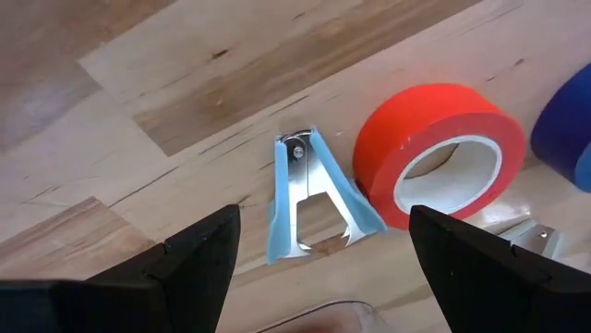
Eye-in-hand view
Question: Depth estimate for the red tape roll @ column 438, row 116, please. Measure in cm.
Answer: 10.4 centimeters

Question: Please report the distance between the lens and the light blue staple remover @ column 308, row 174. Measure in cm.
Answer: 12.7 centimeters

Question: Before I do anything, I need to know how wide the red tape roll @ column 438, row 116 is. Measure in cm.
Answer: 5.7 centimeters

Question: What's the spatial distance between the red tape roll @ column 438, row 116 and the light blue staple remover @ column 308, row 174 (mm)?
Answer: 54 millimeters

